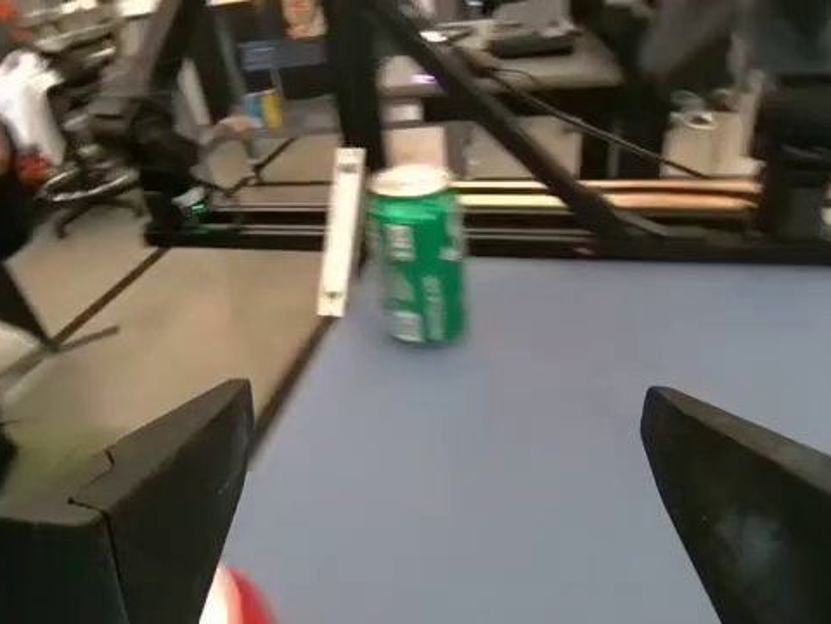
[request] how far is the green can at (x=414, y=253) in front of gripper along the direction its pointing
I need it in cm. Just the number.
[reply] 26.9
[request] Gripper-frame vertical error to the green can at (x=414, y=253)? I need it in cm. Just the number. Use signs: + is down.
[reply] 3.8
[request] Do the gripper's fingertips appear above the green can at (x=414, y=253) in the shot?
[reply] no
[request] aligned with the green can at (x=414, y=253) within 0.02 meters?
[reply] no
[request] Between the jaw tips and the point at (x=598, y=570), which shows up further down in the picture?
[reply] the point at (x=598, y=570)
